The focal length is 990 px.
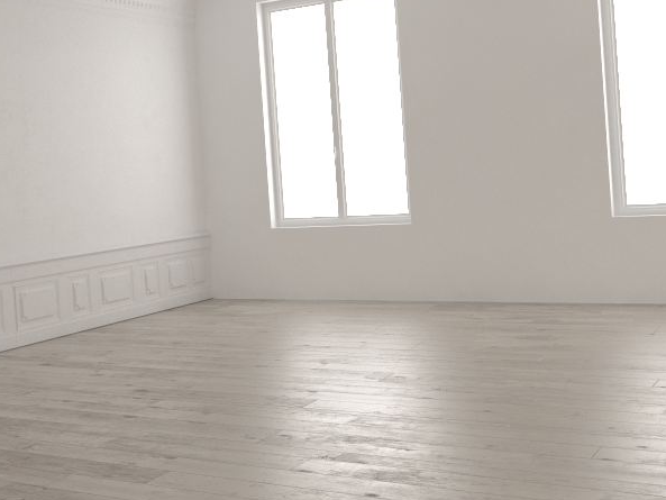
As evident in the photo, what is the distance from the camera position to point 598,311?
938 cm

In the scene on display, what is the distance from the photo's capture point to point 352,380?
22.9ft

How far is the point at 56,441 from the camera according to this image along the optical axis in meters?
5.74

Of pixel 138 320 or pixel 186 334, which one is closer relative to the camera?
pixel 186 334

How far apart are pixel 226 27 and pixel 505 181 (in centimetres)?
379

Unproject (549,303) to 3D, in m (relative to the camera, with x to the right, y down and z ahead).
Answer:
(2.11, 0.52, 10.03)

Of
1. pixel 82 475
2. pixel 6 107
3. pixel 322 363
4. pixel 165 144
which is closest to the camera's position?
pixel 82 475

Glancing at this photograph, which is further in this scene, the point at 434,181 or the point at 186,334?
the point at 434,181

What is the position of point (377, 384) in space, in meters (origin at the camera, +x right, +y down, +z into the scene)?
(0.29, 0.90, 6.81)

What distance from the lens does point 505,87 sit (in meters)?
10.1

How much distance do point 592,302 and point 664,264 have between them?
76 cm

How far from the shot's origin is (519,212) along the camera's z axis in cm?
1018

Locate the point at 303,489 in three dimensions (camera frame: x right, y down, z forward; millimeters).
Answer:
(-140, 1102, 4686)

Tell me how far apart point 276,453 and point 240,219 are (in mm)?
6617

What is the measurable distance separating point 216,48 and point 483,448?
298 inches

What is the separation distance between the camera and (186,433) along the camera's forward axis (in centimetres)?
578

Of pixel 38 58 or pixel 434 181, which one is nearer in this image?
pixel 38 58

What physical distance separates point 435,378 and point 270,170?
16.9 feet

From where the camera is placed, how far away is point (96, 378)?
7514mm

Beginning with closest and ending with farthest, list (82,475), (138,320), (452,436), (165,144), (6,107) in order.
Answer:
(82,475) < (452,436) < (6,107) < (138,320) < (165,144)

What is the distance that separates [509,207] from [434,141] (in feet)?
3.43

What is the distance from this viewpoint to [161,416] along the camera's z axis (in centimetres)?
621

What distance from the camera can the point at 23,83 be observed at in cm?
920
